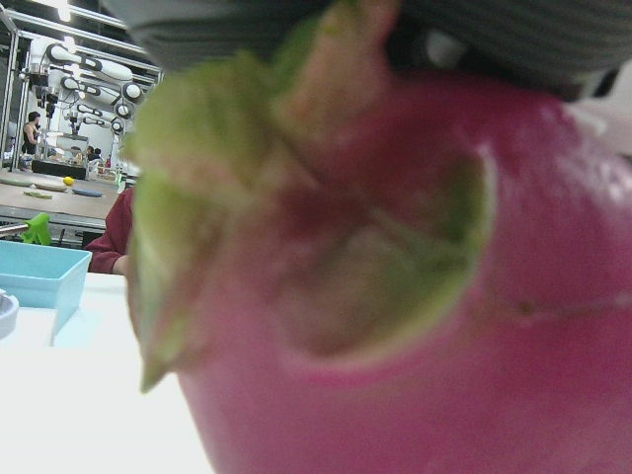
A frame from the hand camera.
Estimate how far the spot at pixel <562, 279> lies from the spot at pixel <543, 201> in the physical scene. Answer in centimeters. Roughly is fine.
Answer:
1cm
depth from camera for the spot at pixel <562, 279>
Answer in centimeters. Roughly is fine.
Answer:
7cm
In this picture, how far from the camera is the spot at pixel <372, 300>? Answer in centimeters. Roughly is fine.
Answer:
7cm
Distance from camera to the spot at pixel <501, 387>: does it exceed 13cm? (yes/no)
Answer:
No
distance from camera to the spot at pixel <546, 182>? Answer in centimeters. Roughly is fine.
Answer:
7cm
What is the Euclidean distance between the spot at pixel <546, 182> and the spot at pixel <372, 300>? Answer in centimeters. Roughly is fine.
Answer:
3cm
